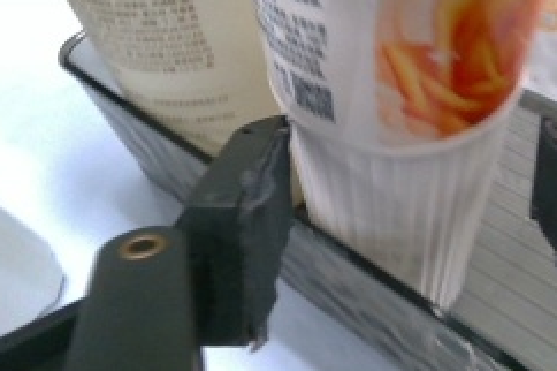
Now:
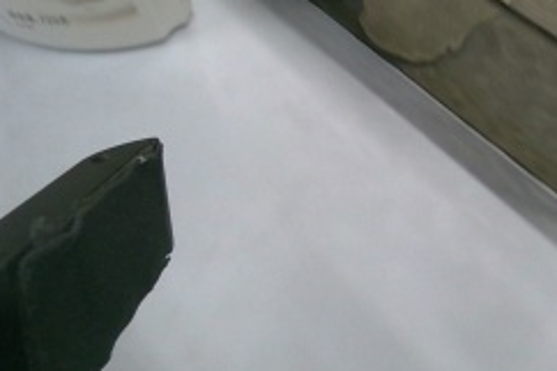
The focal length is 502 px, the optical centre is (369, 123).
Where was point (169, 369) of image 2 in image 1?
out of view
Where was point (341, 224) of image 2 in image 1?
out of view
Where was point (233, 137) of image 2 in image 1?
out of view
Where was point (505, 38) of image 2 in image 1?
[482, 362]
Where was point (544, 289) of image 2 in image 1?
out of view
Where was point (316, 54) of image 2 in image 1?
hidden
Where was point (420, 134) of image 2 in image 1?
out of view
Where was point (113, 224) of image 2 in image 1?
on the gripper
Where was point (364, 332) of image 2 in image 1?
out of view
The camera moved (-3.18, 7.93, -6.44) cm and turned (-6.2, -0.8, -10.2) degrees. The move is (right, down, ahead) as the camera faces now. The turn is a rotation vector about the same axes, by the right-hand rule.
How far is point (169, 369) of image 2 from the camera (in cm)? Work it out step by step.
Same point in image 1: out of view, so can't triangulate
Estimated depth: about 17.9 cm
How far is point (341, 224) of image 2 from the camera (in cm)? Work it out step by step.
Same point in image 1: out of view, so can't triangulate
Estimated depth: about 21.3 cm
